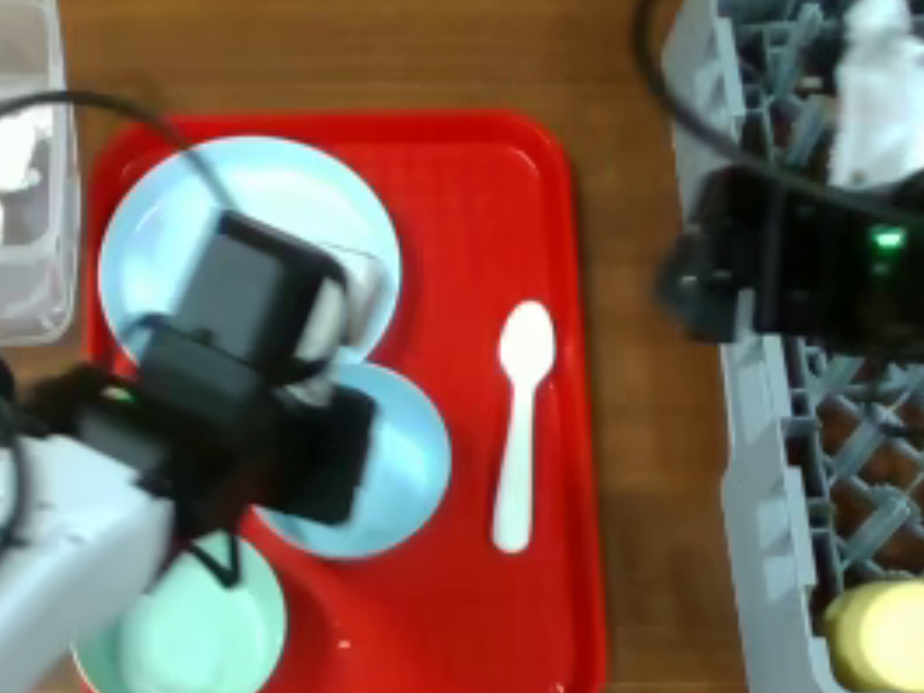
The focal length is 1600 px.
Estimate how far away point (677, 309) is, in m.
0.671
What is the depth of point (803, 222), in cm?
61.9
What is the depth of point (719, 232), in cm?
62.9
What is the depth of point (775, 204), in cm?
61.4
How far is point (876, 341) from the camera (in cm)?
63.4
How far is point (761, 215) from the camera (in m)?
0.620
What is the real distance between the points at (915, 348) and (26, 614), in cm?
37.0
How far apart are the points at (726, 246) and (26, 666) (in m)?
0.320
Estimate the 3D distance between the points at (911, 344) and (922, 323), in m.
0.040
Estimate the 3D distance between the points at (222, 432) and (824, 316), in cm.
23.9
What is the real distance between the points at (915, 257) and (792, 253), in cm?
5.0
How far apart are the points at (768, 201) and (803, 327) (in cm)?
5.0
